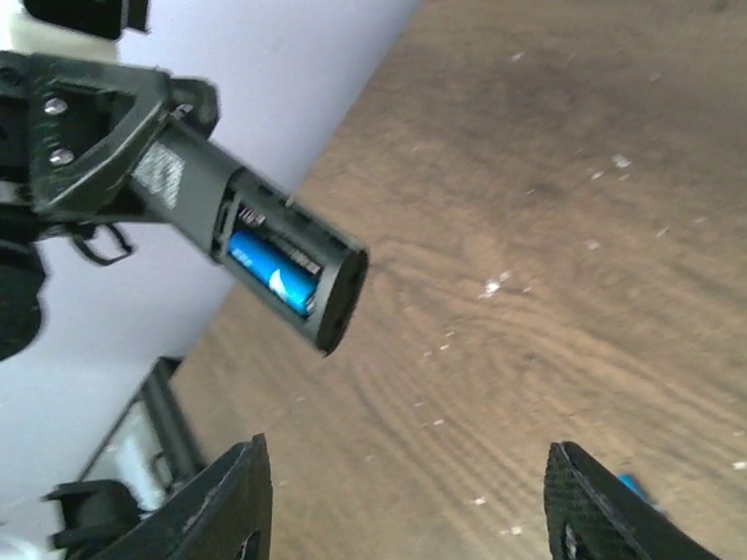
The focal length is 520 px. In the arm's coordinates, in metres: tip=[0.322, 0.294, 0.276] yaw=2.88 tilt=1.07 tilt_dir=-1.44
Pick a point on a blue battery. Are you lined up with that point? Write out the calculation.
Blue battery: at (268, 264)
Going straight down, the gripper lands at: (695, 542)
Error right in the image ≈ -0.069 m
Error up in the image ≈ 0.073 m
Image right, in the arm's axes = (cos(yaw), sin(yaw)) = (cos(2.88), sin(2.88)) = (-0.966, 0.259)
Image up, in the arm's axes = (-sin(yaw), cos(yaw)) = (-0.259, -0.966)
Move = error right * image right + error up * image up = -0.069 * (-0.966, 0.259) + 0.073 * (-0.259, -0.966) = (0.048, -0.088) m
Target = tip + move = (0.322, 0.294) + (0.048, -0.088) = (0.370, 0.206) m
Length of the move = sqrt(0.048^2 + (-0.088)^2) = 0.100 m
Lined up (within 0.02 m)? 0.100 >= 0.02, so no
